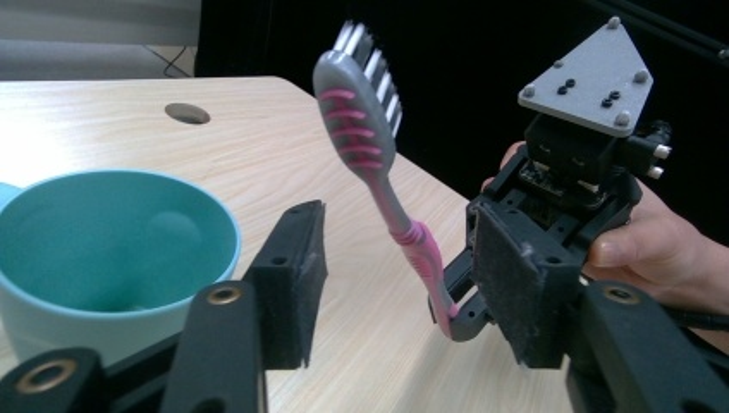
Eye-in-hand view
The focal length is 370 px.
Which sits in front relative to the camera, pixel [177, 286] or pixel [83, 38]? Tell me briefly.
Answer: Between pixel [177, 286] and pixel [83, 38], the lens is nearest to pixel [177, 286].
Give the range difference of pixel [229, 114] relative to pixel [78, 339]. Tell me briefly.
Answer: In this image, pixel [229, 114] is behind pixel [78, 339] by roughly 13.8 in.
Give me the range from the camera to pixel [545, 372]. Tell me briefly.
Answer: The camera is separated from pixel [545, 372] by 13.2 in.
Let me know the depth of pixel [153, 233]. Tell me briefly.
Answer: Pixel [153, 233] sits 7.9 in from the camera.
What is the direct line distance between pixel [83, 38] and pixel [545, 372]? Tell me briefly.
Answer: The direct distance between pixel [83, 38] and pixel [545, 372] works out to 65.0 in.
Camera distance of pixel [250, 258]? Tell me briefly.
Answer: Pixel [250, 258] has a depth from the camera of 11.9 in.
Can you estimate how far pixel [177, 286] is from pixel [78, 339]? Tell me briefly.
Answer: As the crow flies, pixel [78, 339] to pixel [177, 286] is 3.6 in.
